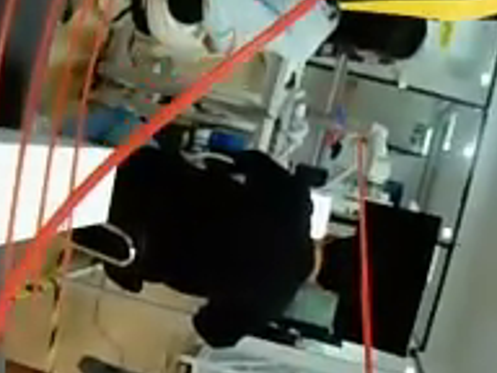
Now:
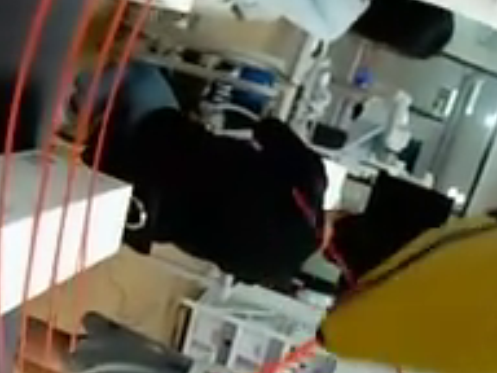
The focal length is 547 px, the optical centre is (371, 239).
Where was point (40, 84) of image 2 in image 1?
[20, 57]
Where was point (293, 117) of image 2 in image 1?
[273, 150]
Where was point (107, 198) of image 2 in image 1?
[94, 152]
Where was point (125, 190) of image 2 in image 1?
[110, 155]
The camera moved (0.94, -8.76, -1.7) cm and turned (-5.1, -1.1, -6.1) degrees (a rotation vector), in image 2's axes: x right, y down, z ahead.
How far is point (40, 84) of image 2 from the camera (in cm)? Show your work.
In image 1: (20, 57)
Lens distortion: too large to triangulate
Depth by eye ≈ 39.4 cm
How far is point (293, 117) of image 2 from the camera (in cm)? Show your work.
In image 1: (273, 150)
Lens distortion: small
Without the rotation = (273, 150) rotated by (5.1, 1.1, 6.1) degrees = (295, 90)
Disparity in y = 90 − 117 = -27 px
Pixels from centre = 90 − 239 = -149 px
Depth = (focal length × move down − pixels from centre × move ahead) / disparity = (547 × (-8.76) − (-149) × (-1.7)) / (-27) = (-4791.72 − 253.3) / (-27) = -5045.02 / (-27) = 186.9 cm
